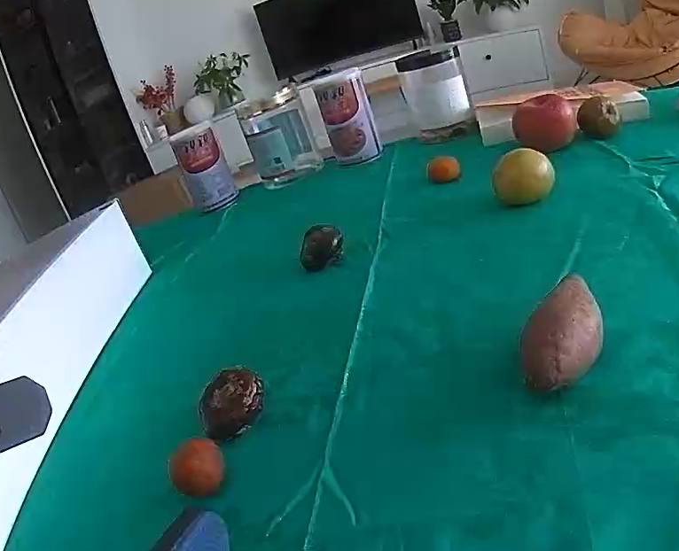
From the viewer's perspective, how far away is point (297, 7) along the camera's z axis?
9.278ft

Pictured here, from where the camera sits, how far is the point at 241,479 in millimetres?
273

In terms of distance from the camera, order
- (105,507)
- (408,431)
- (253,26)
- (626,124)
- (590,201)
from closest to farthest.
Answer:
(408,431), (105,507), (590,201), (626,124), (253,26)

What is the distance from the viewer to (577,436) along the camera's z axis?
0.709 feet

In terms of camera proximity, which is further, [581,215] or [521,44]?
[521,44]

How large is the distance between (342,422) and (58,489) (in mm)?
221

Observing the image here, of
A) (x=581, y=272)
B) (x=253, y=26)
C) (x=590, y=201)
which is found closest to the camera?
(x=581, y=272)

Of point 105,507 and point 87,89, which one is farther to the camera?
point 87,89

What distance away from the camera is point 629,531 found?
0.544 ft

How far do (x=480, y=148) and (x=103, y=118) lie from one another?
3204 millimetres

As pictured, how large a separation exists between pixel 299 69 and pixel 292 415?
3.003m

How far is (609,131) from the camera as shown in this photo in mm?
513

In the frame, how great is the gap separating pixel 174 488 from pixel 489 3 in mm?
2919

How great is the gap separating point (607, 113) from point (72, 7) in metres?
3.410

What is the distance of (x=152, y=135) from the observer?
3.219 m

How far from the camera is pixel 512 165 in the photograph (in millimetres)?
428

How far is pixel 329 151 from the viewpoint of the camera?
762mm

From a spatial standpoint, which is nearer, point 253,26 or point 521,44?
point 521,44

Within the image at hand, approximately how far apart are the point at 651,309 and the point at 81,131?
3.647 m

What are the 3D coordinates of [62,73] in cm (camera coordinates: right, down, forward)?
(-183.4, -132.8, 304.2)

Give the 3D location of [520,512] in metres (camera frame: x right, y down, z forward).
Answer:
(0.071, 0.095, 0.194)

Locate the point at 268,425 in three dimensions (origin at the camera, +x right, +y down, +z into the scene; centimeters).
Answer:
(-4.3, 8.4, 30.4)

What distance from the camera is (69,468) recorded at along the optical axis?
0.346 meters
